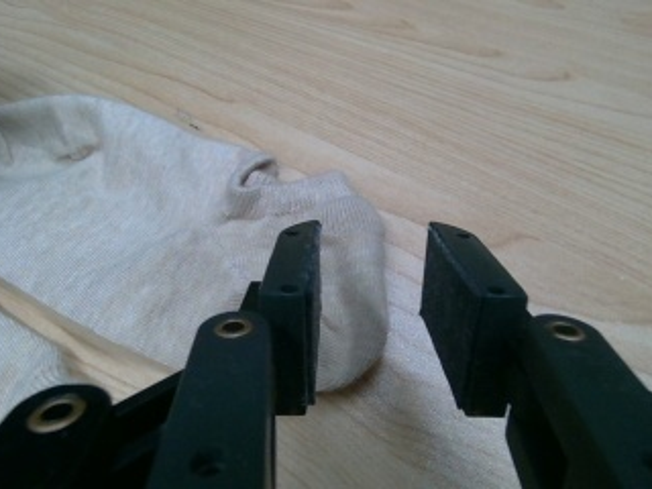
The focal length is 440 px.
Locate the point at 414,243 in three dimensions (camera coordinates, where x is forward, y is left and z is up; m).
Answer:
(0.148, -0.030, 0.000)

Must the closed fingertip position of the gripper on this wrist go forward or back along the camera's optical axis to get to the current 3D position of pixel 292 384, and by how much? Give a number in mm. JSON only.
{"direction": "back", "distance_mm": 37}

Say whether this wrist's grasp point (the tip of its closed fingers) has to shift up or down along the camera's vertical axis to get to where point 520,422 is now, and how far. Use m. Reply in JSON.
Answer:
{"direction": "down", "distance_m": 0.022}

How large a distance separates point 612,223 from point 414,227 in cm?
6.8

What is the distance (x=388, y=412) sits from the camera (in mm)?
118

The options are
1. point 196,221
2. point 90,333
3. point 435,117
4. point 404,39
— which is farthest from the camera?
point 404,39

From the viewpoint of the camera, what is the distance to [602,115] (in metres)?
0.179

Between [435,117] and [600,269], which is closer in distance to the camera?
[600,269]

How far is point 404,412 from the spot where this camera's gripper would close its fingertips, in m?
0.040

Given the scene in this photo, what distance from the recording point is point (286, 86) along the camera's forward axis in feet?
0.657

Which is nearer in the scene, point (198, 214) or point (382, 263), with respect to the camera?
point (382, 263)

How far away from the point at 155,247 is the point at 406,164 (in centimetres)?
9.6

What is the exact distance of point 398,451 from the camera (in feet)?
0.370

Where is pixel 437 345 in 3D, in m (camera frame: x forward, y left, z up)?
(0.095, -0.024, -0.022)

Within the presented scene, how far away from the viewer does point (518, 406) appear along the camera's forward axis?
0.070 metres

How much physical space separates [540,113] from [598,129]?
0.075 feet

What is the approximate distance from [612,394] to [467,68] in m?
0.179

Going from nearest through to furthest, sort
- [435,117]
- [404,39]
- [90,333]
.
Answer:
[90,333], [435,117], [404,39]

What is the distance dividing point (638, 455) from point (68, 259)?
0.163m

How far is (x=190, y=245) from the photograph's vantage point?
0.154 meters

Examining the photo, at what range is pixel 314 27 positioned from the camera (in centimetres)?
22.7

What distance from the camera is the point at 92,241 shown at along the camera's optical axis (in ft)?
0.515

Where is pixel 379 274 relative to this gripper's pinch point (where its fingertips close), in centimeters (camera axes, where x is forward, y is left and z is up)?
(1.9, -0.4, -0.2)

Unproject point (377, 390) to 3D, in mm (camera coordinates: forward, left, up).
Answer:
(122, -14, -40)

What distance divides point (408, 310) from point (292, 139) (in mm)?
88

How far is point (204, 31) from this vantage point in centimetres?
23.0

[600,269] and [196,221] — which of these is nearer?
[600,269]
